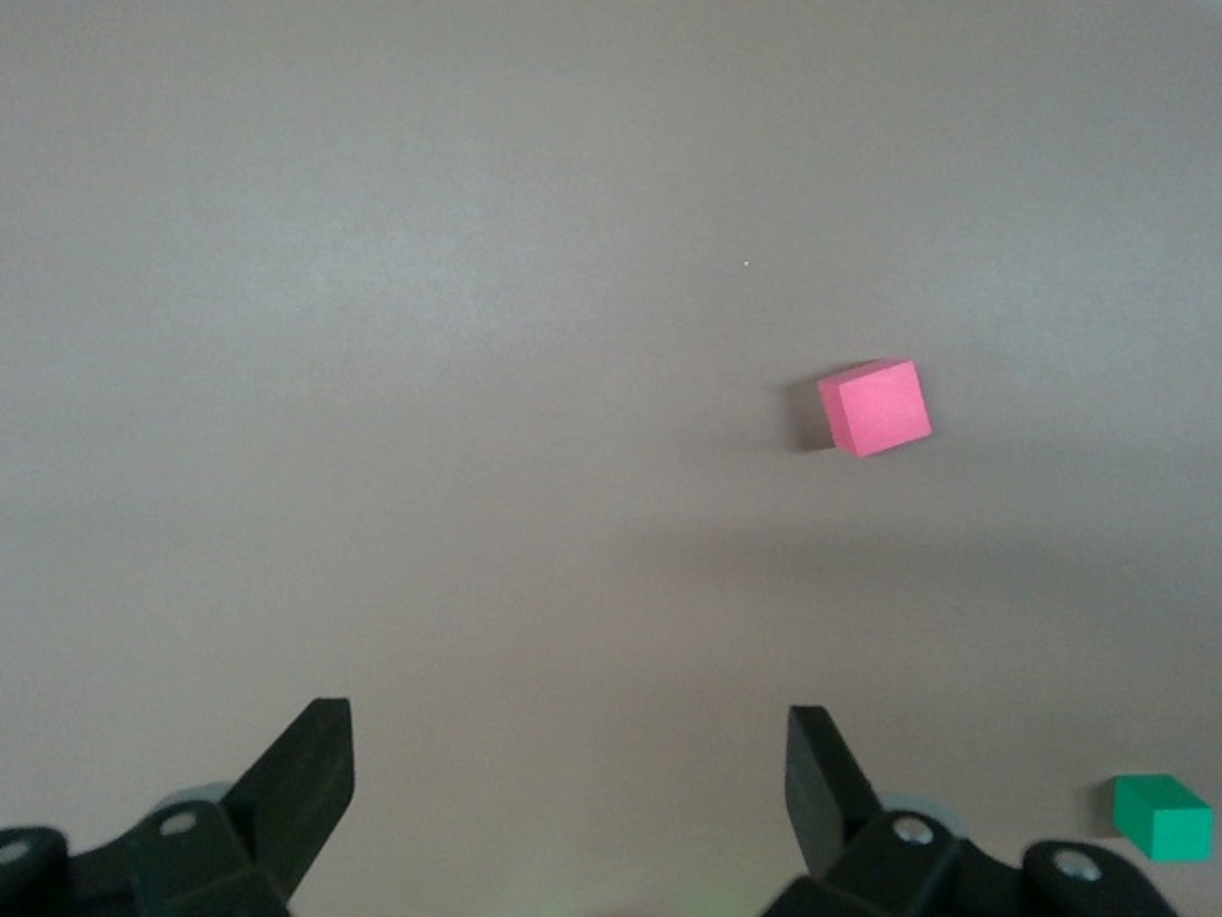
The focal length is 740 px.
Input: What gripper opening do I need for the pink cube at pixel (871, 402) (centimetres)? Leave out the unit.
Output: 7.1
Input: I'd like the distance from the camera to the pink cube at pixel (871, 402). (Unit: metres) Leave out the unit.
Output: 0.561
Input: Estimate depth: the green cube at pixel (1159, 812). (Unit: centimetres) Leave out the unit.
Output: 62.6
